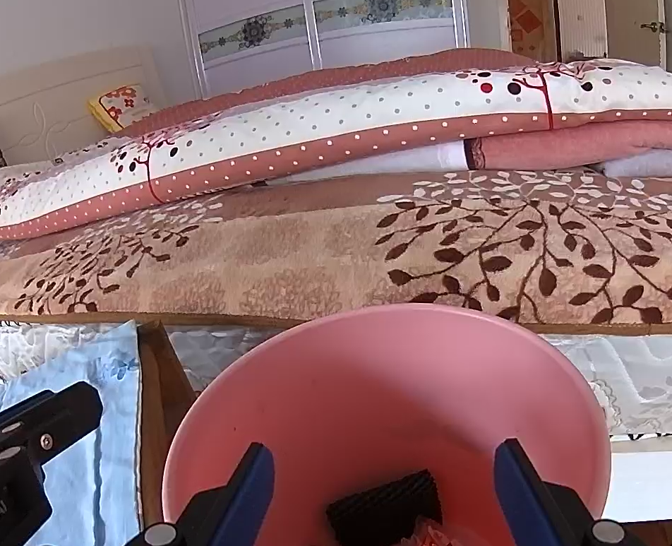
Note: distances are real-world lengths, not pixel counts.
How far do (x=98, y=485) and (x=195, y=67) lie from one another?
3.003m

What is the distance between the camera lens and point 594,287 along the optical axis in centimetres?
32.2

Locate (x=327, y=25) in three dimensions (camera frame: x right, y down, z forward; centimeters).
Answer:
(-9.4, -151.1, 234.3)

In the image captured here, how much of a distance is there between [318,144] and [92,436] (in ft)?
1.475

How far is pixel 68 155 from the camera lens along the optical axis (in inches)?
51.45

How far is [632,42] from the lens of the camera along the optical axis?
2021mm

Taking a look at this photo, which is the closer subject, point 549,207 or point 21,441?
point 21,441

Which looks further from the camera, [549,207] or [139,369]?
[549,207]

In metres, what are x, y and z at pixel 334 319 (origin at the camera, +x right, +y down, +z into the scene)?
(-0.001, 0.031, 0.289)

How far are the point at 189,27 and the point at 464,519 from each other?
3138 mm

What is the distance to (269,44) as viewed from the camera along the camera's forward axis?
249.6 centimetres

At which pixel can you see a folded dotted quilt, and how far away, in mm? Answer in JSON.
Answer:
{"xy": [320, 143], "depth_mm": 574}

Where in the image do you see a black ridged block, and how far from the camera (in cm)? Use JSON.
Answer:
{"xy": [387, 510], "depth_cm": 32.4}

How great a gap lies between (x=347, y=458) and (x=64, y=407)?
246mm

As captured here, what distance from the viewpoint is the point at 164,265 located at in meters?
0.507

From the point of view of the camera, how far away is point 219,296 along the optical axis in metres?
0.433

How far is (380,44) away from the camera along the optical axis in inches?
91.42

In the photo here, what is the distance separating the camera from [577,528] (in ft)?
0.217

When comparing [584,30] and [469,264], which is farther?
[584,30]
